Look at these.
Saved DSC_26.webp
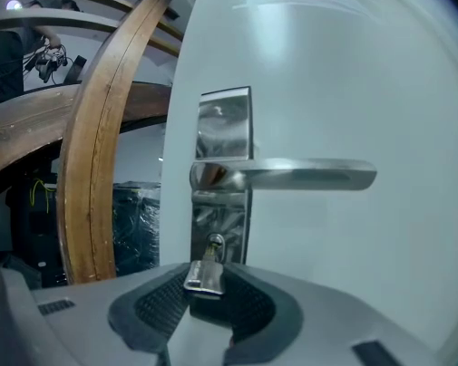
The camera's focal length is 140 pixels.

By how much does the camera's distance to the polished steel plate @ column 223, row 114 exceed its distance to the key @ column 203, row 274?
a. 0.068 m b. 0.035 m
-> a
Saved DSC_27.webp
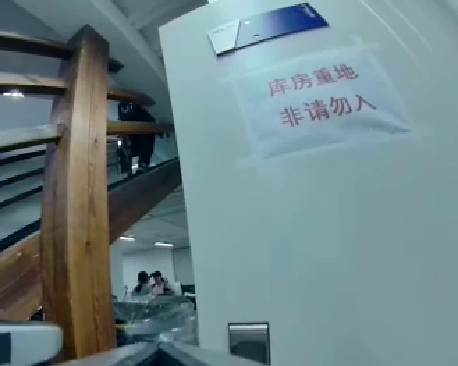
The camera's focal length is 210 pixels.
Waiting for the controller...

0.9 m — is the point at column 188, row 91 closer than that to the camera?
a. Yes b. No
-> a
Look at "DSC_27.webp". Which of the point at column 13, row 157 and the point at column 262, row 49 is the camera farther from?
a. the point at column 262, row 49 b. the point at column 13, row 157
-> b
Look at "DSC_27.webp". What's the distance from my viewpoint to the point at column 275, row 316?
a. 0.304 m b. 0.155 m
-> a
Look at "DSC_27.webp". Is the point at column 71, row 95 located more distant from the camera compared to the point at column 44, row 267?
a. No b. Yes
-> b
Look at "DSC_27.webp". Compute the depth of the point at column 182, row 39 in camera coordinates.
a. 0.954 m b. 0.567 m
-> b
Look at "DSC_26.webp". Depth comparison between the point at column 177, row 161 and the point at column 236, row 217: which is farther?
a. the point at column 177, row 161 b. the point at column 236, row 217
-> a
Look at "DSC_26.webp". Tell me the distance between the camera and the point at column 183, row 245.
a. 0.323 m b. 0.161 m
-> b
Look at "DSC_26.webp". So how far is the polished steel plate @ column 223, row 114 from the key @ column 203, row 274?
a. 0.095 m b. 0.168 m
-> b
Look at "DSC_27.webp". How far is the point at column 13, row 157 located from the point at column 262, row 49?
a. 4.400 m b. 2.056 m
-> b
